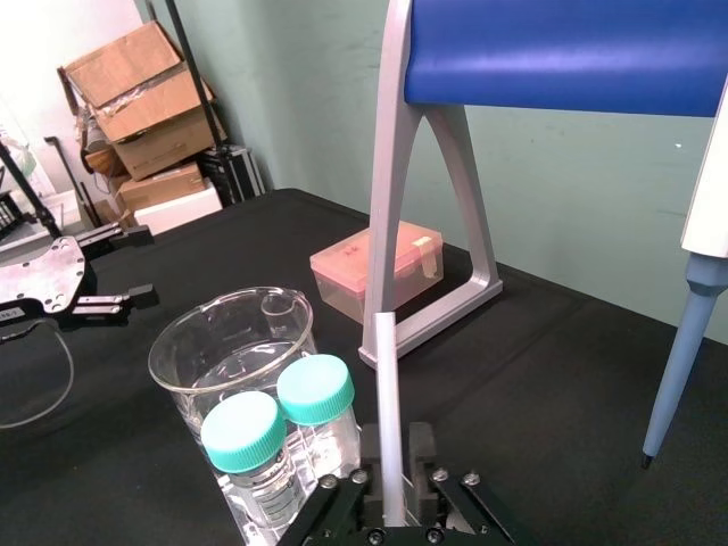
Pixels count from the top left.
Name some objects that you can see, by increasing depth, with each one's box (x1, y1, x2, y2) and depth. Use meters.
- bottle with teal cap: [201, 391, 305, 544], 0.182 m
- bottle with teal cap: [276, 354, 359, 478], 0.197 m
- blue and grey stand: [359, 0, 728, 367], 0.272 m
- clear glass beaker: [149, 287, 316, 446], 0.294 m
- pink plastic box: [311, 222, 444, 323], 0.434 m
- cardboard box: [64, 22, 182, 108], 1.558 m
- cardboard box: [118, 163, 206, 212], 1.694 m
- cardboard box: [113, 106, 214, 181], 1.726 m

